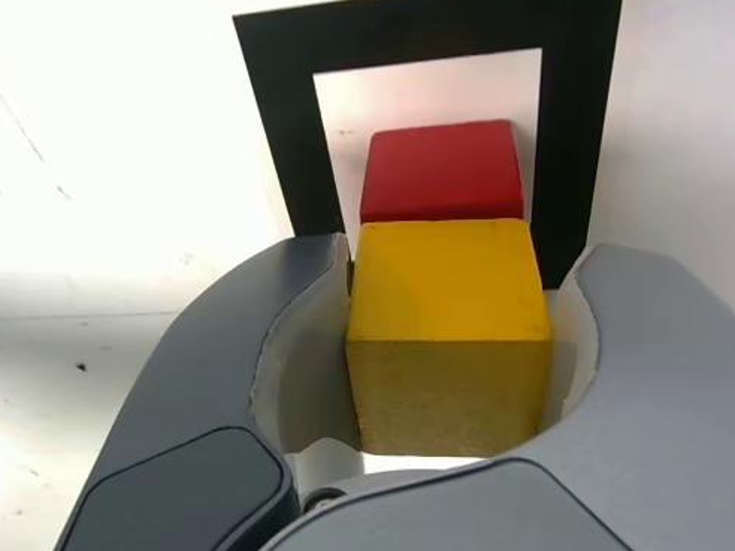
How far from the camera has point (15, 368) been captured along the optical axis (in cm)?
27.3

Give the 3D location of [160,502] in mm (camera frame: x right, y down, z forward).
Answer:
(-24, 27, 66)

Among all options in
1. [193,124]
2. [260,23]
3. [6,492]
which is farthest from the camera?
[6,492]

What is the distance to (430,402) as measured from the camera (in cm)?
11.8

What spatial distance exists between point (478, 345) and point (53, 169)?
15.8 centimetres

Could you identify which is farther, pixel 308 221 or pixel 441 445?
pixel 308 221

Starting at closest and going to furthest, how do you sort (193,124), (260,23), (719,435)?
(719,435) → (260,23) → (193,124)

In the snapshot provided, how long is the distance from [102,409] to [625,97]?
0.271 meters

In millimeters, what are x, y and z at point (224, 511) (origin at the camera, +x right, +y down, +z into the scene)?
(-16, 27, 65)

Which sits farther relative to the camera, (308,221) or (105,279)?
(105,279)

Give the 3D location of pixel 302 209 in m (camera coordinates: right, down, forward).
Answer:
(-0.022, -0.022, 0.195)

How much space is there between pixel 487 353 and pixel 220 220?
122mm

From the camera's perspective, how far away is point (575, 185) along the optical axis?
181 mm

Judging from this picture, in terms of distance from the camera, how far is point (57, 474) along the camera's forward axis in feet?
1.139

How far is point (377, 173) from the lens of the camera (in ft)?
0.511

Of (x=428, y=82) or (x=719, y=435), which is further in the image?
(x=428, y=82)

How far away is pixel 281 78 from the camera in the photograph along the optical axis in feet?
0.539

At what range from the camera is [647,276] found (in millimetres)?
90

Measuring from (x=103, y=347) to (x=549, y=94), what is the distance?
0.209 metres

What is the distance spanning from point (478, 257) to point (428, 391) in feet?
0.099

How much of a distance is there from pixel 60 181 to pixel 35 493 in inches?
10.84

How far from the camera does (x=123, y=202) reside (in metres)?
0.199

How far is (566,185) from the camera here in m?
0.181
